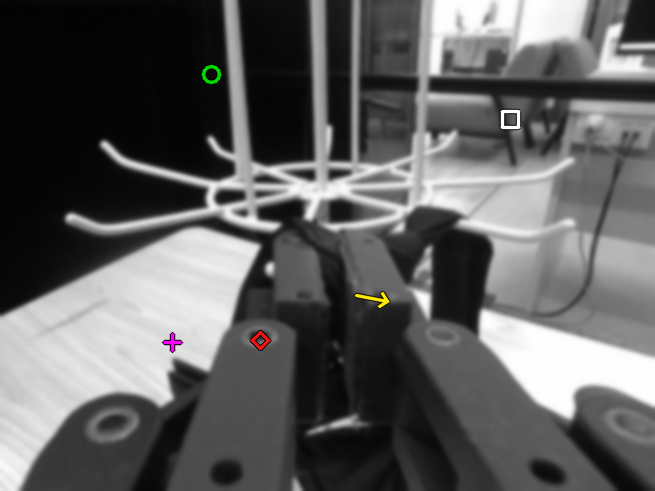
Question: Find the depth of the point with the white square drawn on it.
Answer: I'd say 297.7 centimetres.

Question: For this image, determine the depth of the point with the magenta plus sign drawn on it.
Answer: It's roughly 42.0 centimetres from the lens.

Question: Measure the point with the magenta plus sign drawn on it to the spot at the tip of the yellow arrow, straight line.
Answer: It's about 38.7 centimetres.

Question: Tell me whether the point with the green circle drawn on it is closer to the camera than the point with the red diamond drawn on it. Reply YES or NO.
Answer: NO

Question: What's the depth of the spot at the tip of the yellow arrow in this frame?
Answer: I'd estimate 7.8 centimetres.

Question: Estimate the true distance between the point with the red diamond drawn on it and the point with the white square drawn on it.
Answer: Roughly 324.7 centimetres in a straight line.

